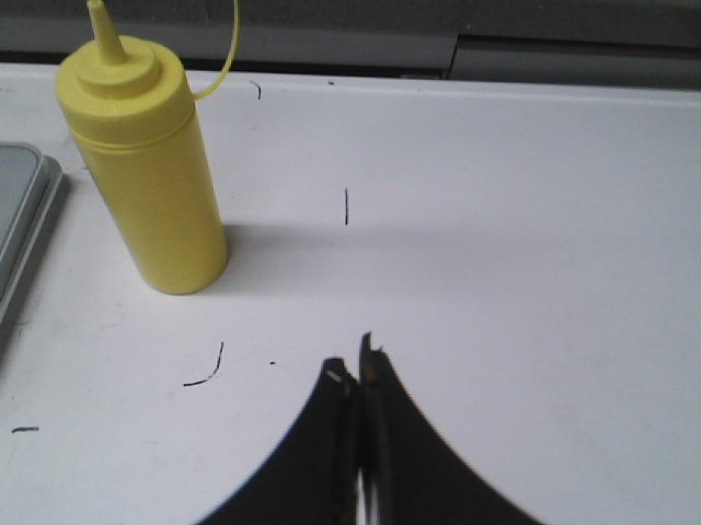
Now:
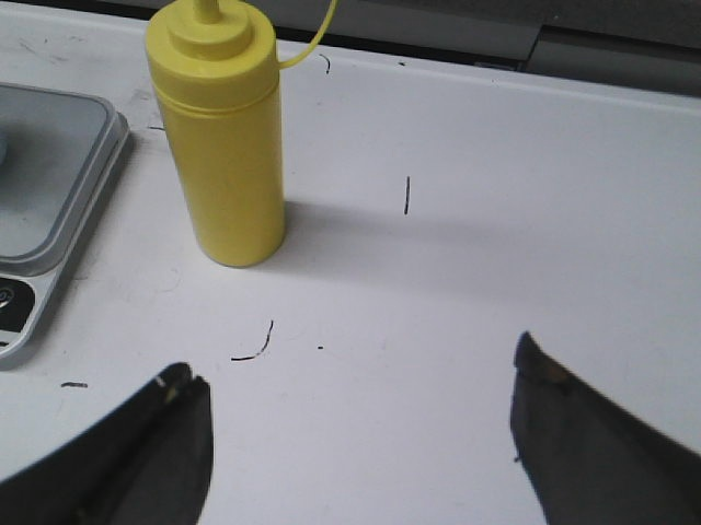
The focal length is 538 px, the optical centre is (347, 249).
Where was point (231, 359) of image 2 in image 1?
[183, 385]
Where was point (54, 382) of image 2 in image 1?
[4, 429]
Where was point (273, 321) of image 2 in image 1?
[223, 343]
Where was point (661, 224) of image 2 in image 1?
[585, 210]
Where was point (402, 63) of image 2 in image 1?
[331, 83]
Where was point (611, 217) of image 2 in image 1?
[539, 208]
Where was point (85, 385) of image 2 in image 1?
[37, 428]
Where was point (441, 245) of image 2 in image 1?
[381, 252]
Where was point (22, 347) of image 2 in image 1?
out of view
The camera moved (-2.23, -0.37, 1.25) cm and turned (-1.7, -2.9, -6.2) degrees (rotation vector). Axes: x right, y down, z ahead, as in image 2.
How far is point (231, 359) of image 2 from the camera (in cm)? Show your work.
Same point in image 1: (183, 385)
Lens distortion: small
Without the rotation = (183, 385) rotated by (1.7, 2.9, 6.2) degrees = (201, 350)
Shift in x = 201 - 231 = -30 px
Pixels from centre = 201 - 347 = -146 px
Depth = (focal length * move right - pixels from centre * move ahead) / shift = (538 * (-2.23) - (-146) * 1.25) / (-30) = (-1199.74 - (-182.5)) / (-30) = -1017.24 / (-30) = 33.9 cm
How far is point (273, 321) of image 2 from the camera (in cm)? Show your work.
Same point in image 1: (223, 343)
Lens distortion: small
Without the rotation = (223, 343) rotated by (1.7, 2.9, 6.2) degrees = (243, 314)
Shift in x = 243 - 273 = -30 px
Pixels from centre = 243 - 347 = -104 px
Depth = (focal length * move right - pixels from centre * move ahead) / shift = (538 * (-2.23) - (-104) * 1.25) / (-30) = (-1199.74 - (-130)) / (-30) = -1069.74 / (-30) = 35.7 cm
